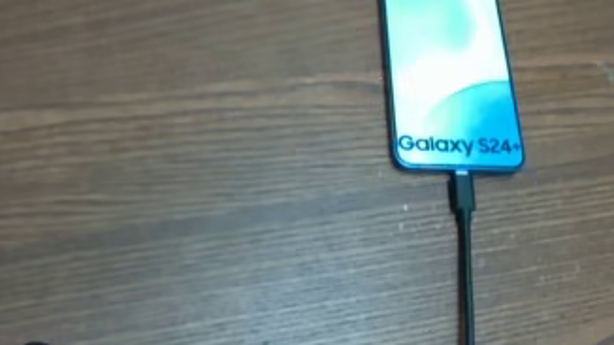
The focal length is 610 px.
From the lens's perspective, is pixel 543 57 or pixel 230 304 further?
pixel 543 57

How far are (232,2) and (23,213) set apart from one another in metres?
0.16

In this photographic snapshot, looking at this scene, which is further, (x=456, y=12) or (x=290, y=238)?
(x=456, y=12)

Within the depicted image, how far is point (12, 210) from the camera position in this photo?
29.7 cm

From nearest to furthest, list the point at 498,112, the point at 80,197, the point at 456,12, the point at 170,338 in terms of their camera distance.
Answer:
1. the point at 170,338
2. the point at 80,197
3. the point at 498,112
4. the point at 456,12

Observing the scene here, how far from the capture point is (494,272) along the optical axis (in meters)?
0.31

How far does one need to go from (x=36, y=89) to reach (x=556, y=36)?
0.31 meters

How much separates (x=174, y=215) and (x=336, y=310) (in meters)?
0.09

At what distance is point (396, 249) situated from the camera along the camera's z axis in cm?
31.1

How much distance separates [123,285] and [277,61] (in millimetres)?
145

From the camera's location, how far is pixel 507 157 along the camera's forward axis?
0.33 metres

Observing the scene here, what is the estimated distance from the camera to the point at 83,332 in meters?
0.28

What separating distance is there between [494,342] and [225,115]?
18.0cm

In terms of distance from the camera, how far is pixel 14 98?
31.8 cm

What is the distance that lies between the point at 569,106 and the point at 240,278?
0.725ft

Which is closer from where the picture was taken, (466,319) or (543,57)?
(466,319)

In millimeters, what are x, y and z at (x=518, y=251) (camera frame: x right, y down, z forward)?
(113, 42, 319)

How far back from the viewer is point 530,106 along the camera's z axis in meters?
0.36

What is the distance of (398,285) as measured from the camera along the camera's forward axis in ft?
1.00

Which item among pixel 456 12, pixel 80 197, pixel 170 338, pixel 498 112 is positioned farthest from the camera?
pixel 456 12

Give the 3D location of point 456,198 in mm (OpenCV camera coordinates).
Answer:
(80, 14, 321)

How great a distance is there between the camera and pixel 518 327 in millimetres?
303

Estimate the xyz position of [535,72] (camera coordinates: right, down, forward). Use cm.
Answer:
(14.2, -6.2, 36.7)
